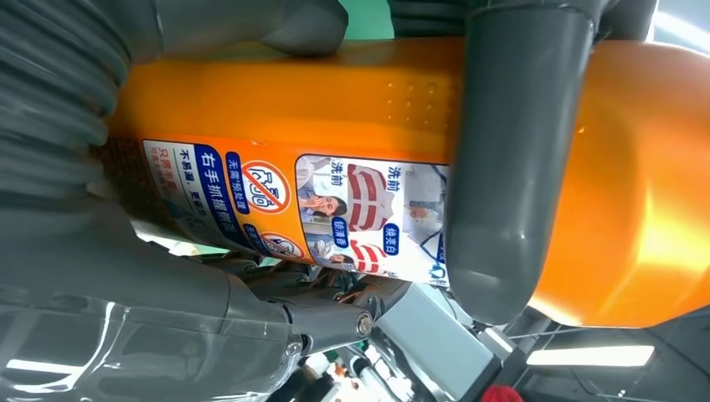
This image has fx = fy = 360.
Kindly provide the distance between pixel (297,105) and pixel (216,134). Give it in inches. It comes to 1.1 in.
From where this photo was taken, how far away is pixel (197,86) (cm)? It's 11.0 cm away.
